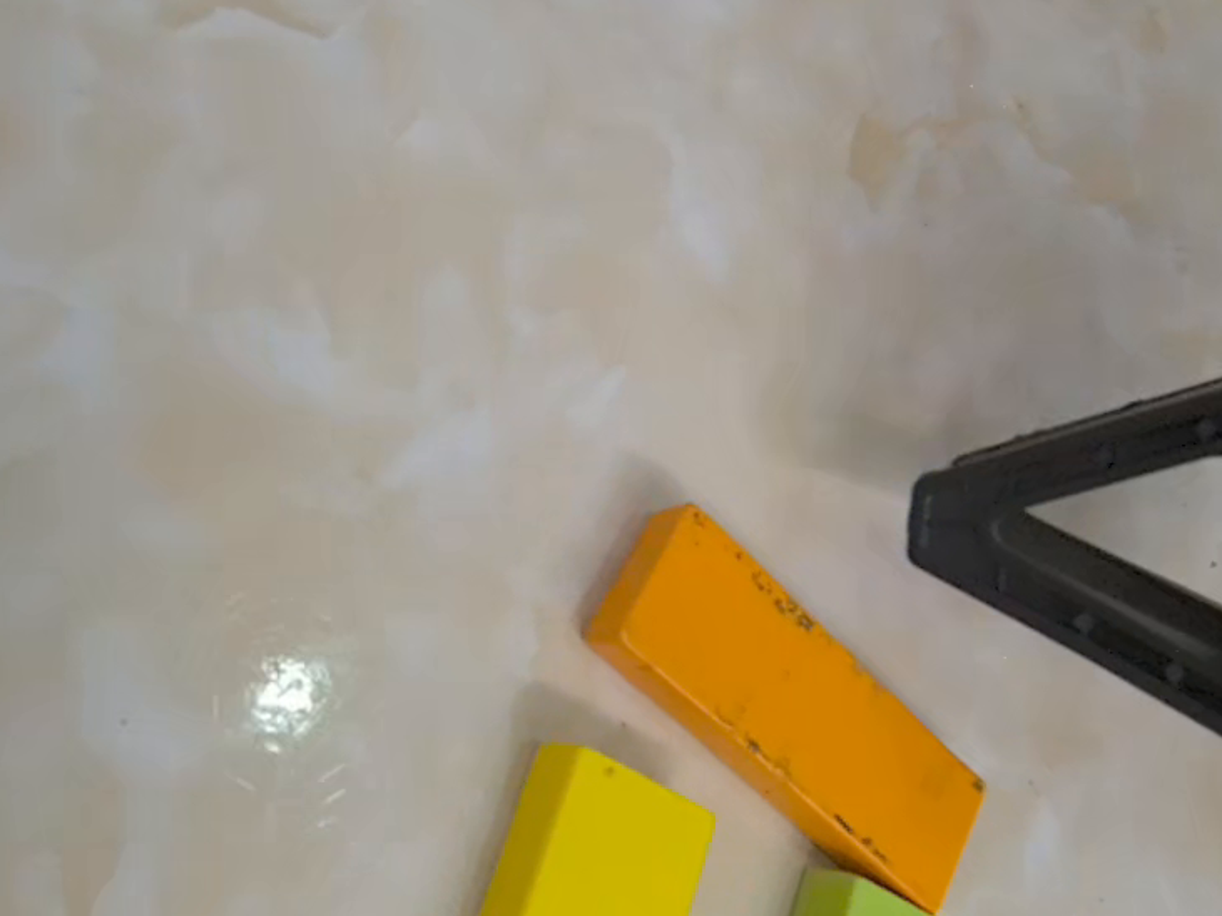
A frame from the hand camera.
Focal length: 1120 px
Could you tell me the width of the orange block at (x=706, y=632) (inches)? Just about 1.2 in.
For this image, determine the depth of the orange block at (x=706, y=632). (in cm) Maybe 19.4 cm.
